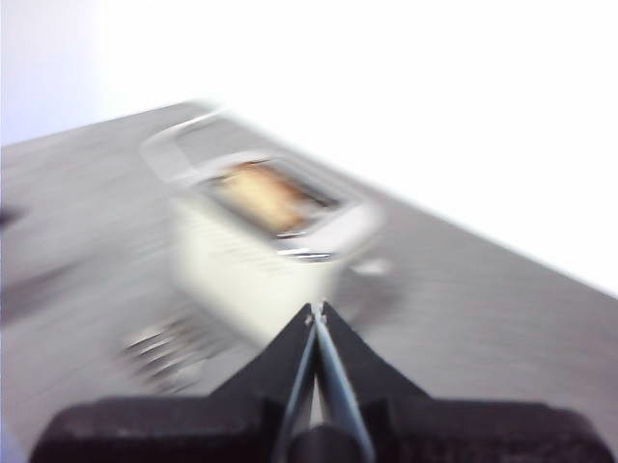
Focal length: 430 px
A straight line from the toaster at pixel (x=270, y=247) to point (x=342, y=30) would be 22.9 inches long.
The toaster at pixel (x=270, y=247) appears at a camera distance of 19.1 inches.
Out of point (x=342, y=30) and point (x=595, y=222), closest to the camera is point (x=595, y=222).
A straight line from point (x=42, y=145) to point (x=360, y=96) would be 26.4 inches long.
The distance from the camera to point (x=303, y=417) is 3.9 inches.
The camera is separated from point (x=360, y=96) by 35.9 inches.
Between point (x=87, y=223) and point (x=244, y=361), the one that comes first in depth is point (x=244, y=361).
